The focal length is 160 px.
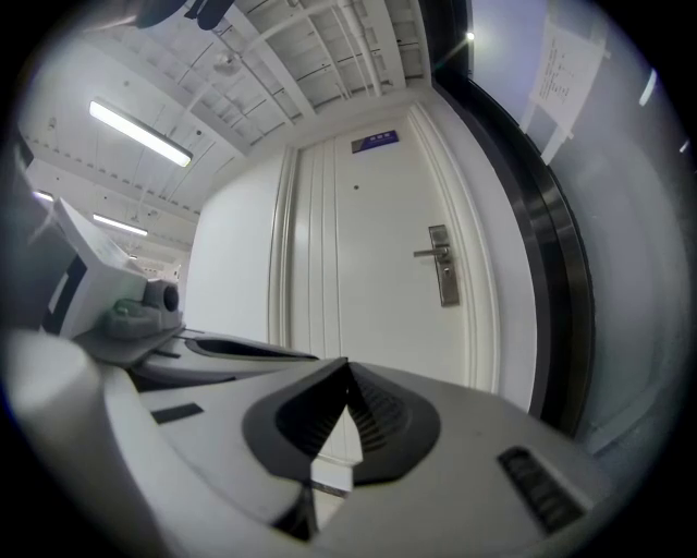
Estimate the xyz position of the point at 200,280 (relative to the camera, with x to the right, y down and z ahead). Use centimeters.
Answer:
(-125.6, 3.3, 113.3)

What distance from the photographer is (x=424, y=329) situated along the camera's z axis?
1.902 ft

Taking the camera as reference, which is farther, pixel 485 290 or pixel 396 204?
pixel 396 204

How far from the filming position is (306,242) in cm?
83.5

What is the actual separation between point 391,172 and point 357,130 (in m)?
0.48

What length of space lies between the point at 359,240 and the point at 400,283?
26.6cm

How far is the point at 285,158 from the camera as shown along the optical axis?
971 mm

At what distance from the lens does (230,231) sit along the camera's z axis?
1068 millimetres

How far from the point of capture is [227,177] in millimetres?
1332

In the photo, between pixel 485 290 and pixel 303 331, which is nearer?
pixel 485 290

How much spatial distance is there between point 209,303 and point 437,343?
4.799 feet

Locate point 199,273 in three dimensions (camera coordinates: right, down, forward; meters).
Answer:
(-1.302, -0.033, 1.161)

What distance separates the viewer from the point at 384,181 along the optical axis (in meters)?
0.74

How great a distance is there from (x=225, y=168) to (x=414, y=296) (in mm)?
2258

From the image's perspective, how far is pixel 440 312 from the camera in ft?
1.87

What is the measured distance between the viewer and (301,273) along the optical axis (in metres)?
0.81

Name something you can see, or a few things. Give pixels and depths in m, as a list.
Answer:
- lock plate (442, 266): 0.584 m

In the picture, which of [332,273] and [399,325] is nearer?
[399,325]
